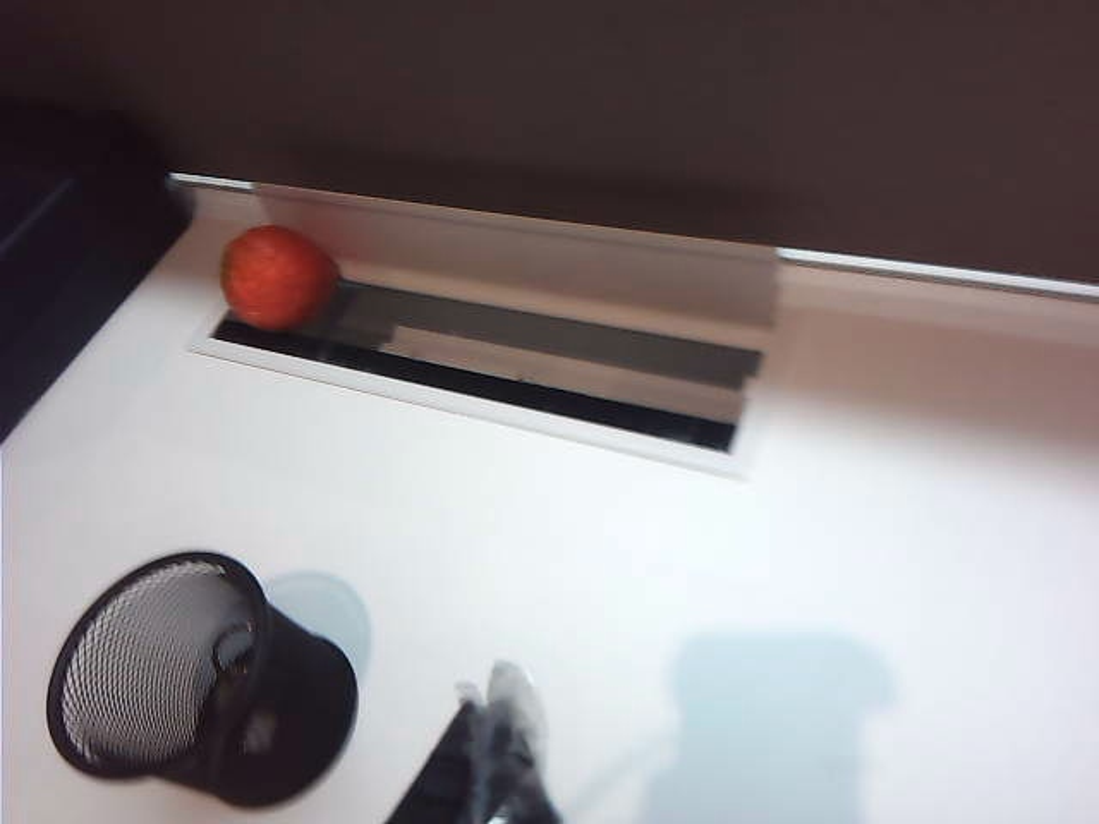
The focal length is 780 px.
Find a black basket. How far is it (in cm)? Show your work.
Position in the image: (184, 682)
Opposite edges: (64, 646), (355, 705)
Apparent size = sqrt((355 - 64)^2 + (705 - 646)^2) = 297 px
Actual size: about 12.7 cm
Distance = focal length * actual size / apparent size = 780 * 12.7 / 297 = 33.4 cm
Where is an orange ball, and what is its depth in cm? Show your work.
Position in the image: (280, 278)
Opposite edges: (238, 316), (308, 240)
Apparent size = sqrt((308 - 238)^2 + (316 - 240)^2) = 103 px
Actual size: about 6.9 cm
Distance = focal length * actual size / apparent size = 780 * 6.9 / 103 = 52.3 cm
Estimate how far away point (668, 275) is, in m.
0.463
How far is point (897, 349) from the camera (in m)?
0.433
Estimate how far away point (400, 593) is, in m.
0.411
